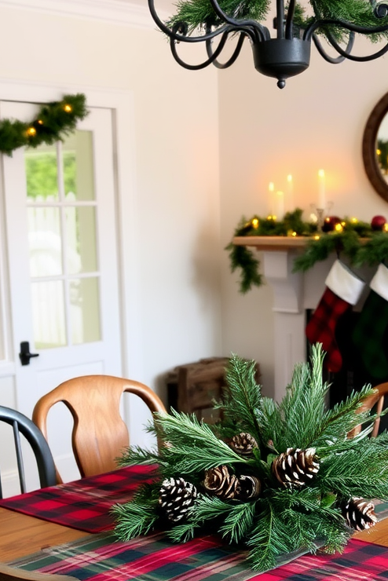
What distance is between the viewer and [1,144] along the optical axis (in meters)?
4.36

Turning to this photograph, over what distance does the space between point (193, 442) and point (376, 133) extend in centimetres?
312

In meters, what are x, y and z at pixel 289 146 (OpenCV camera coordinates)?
(0.50, -0.74, 5.11)

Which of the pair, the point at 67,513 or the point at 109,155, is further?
the point at 109,155

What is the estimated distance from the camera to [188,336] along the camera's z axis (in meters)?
5.37

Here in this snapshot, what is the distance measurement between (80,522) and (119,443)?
75 centimetres

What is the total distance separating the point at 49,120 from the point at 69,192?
0.43m

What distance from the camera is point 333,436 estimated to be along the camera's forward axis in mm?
1886

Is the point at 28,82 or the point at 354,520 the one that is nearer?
the point at 354,520

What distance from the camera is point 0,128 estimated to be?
439 centimetres

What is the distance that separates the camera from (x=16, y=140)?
14.5 ft

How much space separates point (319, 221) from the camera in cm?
478

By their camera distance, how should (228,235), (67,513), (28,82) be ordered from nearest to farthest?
1. (67,513)
2. (28,82)
3. (228,235)

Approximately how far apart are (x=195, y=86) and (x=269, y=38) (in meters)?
3.40

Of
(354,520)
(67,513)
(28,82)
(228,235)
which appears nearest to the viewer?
(354,520)

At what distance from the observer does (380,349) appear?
443cm

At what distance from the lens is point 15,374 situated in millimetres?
4556

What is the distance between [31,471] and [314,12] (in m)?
3.12

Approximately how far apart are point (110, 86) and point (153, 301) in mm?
1109

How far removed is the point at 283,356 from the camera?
16.6 feet

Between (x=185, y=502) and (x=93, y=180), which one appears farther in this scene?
(x=93, y=180)

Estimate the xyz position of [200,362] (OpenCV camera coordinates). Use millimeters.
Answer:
(37, 397, 5317)

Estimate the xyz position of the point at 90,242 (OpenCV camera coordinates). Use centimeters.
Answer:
(-52, -24, 491)
